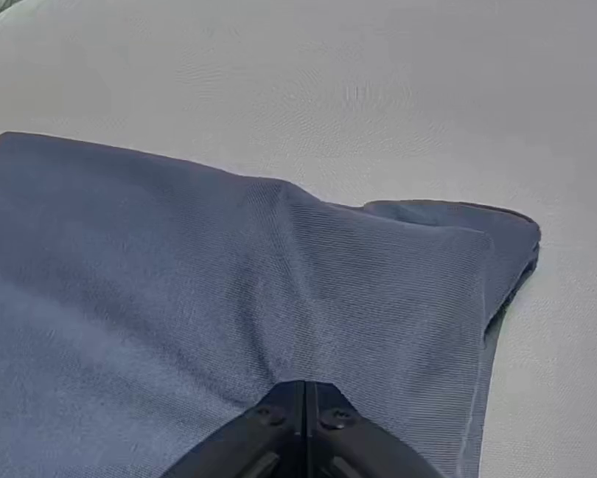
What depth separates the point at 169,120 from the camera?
0.239m

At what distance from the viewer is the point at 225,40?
0.307m

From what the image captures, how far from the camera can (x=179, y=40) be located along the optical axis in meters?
0.321

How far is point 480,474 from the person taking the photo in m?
0.108

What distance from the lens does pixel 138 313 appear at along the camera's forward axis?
5.68 inches

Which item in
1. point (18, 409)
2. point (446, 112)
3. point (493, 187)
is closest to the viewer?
point (18, 409)

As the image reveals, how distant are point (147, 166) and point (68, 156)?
61 mm

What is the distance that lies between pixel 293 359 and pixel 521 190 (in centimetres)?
13.2

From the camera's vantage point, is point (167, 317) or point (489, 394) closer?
point (489, 394)

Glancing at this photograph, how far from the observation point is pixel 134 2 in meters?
0.420

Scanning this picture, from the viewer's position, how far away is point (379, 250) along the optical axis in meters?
0.153

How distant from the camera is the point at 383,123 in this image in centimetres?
21.7

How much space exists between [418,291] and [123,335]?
104mm

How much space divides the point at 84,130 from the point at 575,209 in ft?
0.937

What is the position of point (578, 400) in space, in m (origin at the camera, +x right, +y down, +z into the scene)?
(0.094, 0.057, 0.116)

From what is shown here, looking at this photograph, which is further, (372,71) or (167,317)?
(372,71)

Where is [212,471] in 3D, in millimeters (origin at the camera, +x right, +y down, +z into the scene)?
(-17, 45, 73)

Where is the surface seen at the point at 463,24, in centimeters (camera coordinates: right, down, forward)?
(13.7, -17.7, 30.0)

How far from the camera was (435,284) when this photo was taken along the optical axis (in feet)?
0.462

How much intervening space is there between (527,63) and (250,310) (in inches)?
10.23

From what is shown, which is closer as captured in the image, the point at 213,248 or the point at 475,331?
the point at 475,331

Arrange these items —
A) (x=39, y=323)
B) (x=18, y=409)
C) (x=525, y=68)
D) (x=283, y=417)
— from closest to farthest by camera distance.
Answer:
(x=283, y=417) → (x=18, y=409) → (x=39, y=323) → (x=525, y=68)

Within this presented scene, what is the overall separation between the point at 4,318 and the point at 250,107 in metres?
0.173
